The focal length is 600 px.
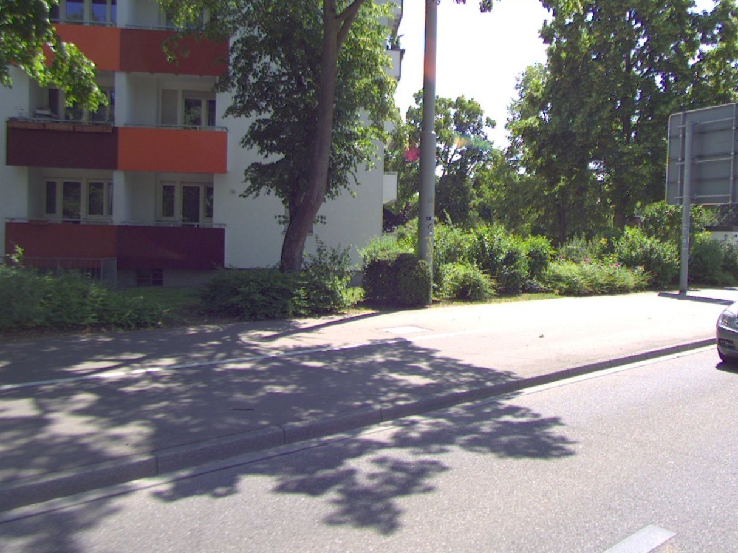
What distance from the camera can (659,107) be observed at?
1033 inches

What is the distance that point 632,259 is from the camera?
1985 centimetres

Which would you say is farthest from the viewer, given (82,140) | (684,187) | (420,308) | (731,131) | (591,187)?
(591,187)

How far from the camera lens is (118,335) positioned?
8212 millimetres

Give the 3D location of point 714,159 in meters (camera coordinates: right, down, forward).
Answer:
(10.86, -3.52, 18.67)

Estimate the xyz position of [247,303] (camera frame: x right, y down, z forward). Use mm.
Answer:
(-2061, 436, 10303)

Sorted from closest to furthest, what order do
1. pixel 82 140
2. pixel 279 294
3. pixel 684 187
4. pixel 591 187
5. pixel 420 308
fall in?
pixel 279 294
pixel 420 308
pixel 82 140
pixel 684 187
pixel 591 187

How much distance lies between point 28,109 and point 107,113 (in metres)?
2.64

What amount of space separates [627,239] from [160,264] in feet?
49.7

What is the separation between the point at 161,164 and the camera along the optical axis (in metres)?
16.9

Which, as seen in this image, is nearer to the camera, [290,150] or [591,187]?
[290,150]

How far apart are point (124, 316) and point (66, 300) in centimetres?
80

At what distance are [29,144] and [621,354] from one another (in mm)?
15866

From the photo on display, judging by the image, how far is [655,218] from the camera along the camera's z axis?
71.4ft

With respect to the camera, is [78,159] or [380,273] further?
[78,159]

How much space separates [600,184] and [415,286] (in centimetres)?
2467

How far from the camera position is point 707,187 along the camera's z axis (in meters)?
18.9

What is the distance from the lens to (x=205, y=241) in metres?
17.0

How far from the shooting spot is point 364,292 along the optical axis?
13.1 metres

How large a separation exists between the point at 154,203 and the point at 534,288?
11.3 meters

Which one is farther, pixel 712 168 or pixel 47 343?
pixel 712 168

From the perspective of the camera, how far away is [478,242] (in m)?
15.8

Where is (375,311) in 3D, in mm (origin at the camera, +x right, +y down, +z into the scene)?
(115, 632, 11351)
